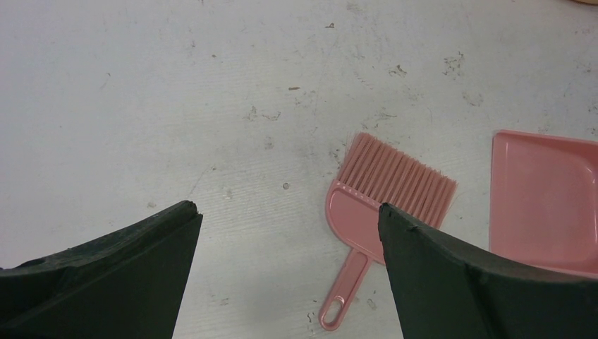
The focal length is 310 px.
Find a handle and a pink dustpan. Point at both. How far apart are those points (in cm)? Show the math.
Handle: pixel (357, 261), depth ≈ 30.6 cm
Pink dustpan: pixel (544, 166), depth ≈ 33.9 cm
Offset in the image plane ≈ 23.8 cm
Depth offset = 33.9 - 30.6 = 3.3 cm
Straight-line distance = √(offset in the image plane² + depth offset²) = √(23.8² + 3.3²) = 24.0 cm
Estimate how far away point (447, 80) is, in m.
0.353
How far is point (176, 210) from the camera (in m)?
0.126
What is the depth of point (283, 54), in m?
0.347
